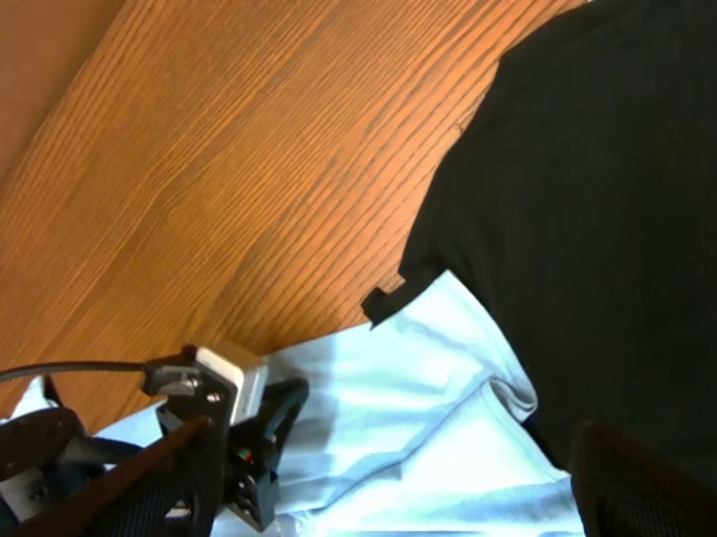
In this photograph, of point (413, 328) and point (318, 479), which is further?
point (318, 479)

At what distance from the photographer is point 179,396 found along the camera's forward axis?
31.8cm

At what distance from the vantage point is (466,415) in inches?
14.80

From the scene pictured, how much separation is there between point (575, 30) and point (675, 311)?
207 mm

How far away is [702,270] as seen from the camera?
30.8cm

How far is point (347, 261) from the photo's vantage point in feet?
1.324

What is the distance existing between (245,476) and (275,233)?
0.196 meters

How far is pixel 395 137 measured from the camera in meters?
0.381

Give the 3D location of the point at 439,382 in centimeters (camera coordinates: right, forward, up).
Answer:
(6.5, 38.2, -9.1)

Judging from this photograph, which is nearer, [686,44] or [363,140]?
[686,44]

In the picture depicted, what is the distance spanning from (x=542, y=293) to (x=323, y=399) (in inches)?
8.02

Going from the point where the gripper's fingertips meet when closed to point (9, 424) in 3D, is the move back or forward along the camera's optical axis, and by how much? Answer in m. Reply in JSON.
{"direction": "forward", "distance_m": 0.179}

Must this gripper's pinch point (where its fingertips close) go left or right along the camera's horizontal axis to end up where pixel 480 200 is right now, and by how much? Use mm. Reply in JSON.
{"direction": "right", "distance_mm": 85}

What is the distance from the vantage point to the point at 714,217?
0.994 ft

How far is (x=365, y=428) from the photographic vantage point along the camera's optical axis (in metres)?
0.408

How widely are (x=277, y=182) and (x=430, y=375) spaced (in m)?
0.207

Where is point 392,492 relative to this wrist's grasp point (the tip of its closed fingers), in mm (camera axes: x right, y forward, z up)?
(21, 309, -154)

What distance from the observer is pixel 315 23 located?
1.303ft

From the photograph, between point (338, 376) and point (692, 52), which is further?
point (338, 376)

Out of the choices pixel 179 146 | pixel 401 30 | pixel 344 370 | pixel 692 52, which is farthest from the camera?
pixel 179 146

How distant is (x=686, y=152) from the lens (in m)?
0.306

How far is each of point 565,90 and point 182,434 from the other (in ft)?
1.115

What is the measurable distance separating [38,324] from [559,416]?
52.5cm

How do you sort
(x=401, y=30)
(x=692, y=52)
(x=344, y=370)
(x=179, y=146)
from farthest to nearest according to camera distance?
(x=179, y=146) → (x=344, y=370) → (x=401, y=30) → (x=692, y=52)

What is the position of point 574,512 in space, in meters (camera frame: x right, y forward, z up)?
(0.162, 0.351, -0.184)

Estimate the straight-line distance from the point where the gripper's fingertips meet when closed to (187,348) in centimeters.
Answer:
25.6

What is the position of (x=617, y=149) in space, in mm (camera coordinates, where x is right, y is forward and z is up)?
(180, 322, 82)
